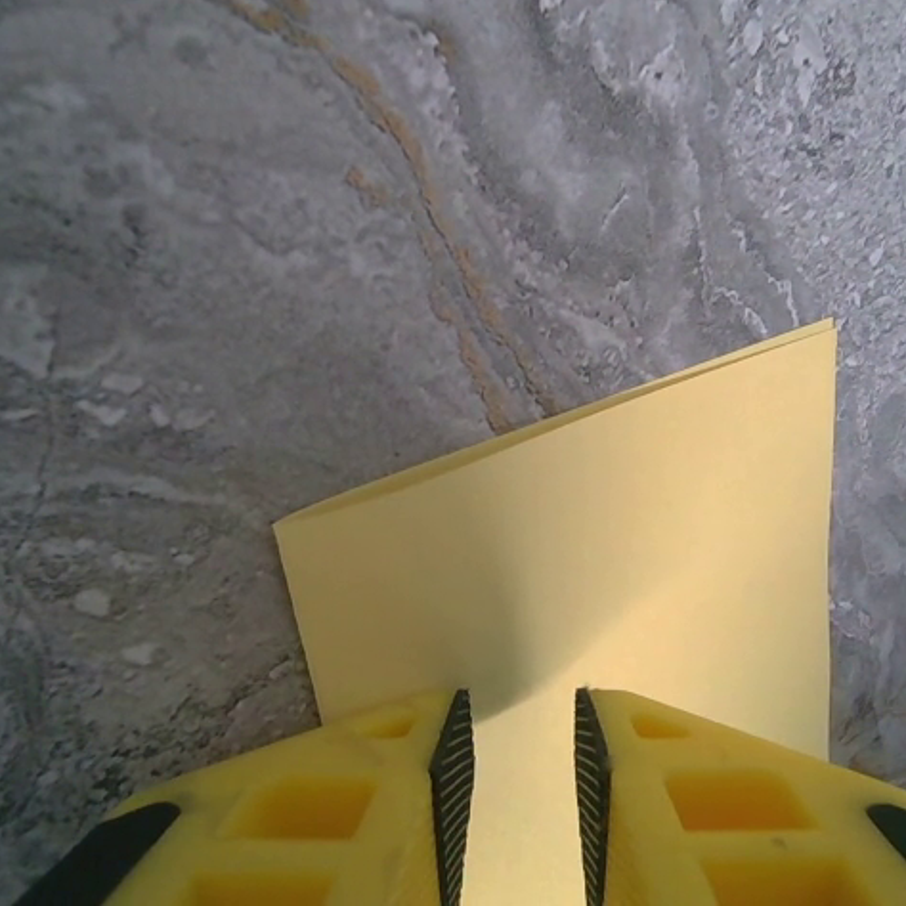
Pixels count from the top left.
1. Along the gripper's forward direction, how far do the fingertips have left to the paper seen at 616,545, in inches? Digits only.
0.8
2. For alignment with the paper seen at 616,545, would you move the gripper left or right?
right
